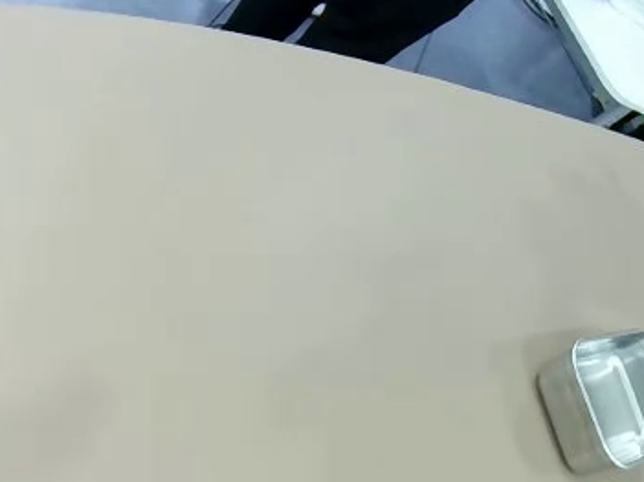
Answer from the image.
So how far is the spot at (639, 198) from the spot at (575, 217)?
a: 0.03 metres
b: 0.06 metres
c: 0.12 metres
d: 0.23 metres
d
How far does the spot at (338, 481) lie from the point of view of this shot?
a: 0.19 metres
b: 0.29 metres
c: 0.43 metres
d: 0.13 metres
c
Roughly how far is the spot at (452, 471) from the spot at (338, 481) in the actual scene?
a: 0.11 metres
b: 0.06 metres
a
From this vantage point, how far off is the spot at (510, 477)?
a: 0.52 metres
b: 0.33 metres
a
